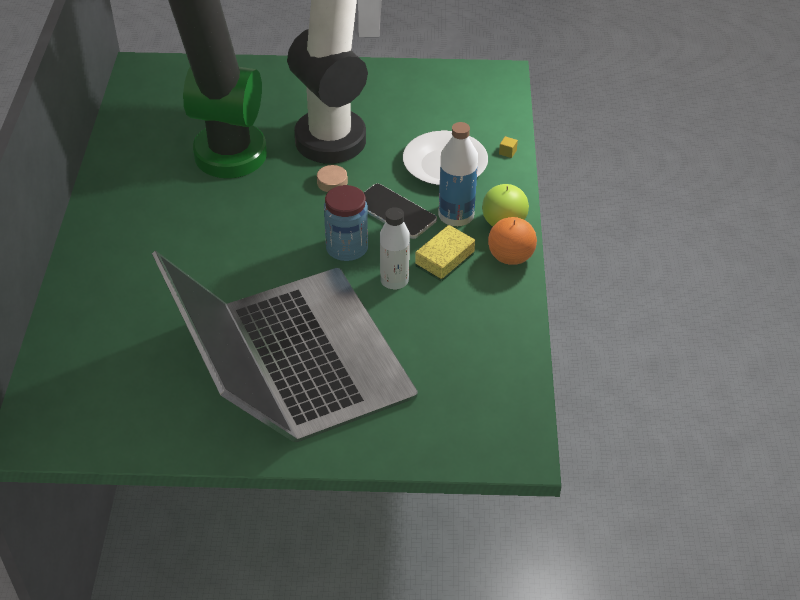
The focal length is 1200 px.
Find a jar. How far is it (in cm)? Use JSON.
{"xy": [346, 223], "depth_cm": 199.7}
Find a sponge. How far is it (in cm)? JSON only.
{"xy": [445, 253], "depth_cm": 203.1}
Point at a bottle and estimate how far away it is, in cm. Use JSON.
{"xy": [394, 250], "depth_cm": 195.5}
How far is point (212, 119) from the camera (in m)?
2.147
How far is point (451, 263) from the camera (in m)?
2.027
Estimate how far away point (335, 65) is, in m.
2.098
